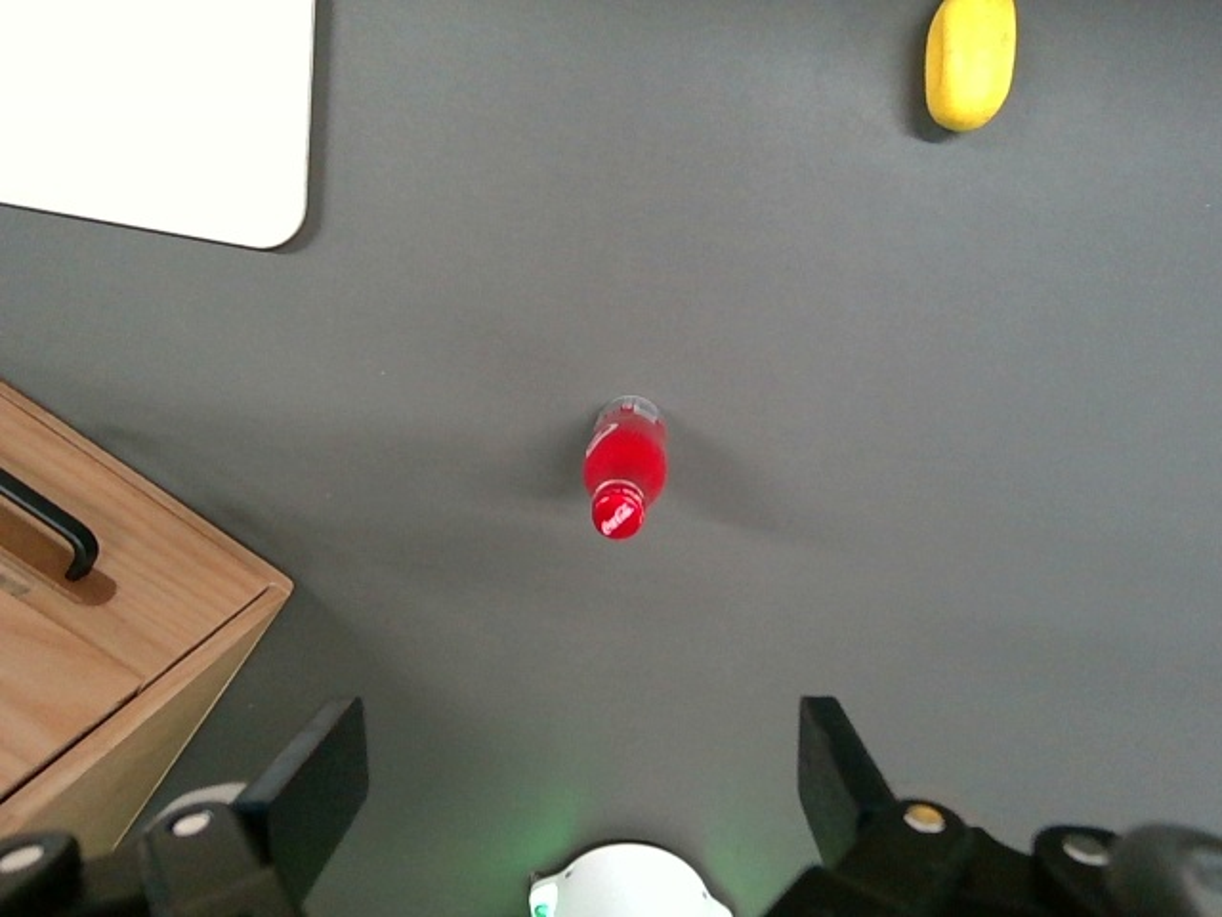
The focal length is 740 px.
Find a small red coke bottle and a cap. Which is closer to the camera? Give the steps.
Small red coke bottle: at (625, 453), depth ≈ 42.5 cm
Cap: at (617, 507), depth ≈ 37.8 cm
Depths: 37.8 < 42.5
Answer: cap
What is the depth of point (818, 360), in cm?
53.7
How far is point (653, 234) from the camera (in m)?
0.516
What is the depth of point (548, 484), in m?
0.571
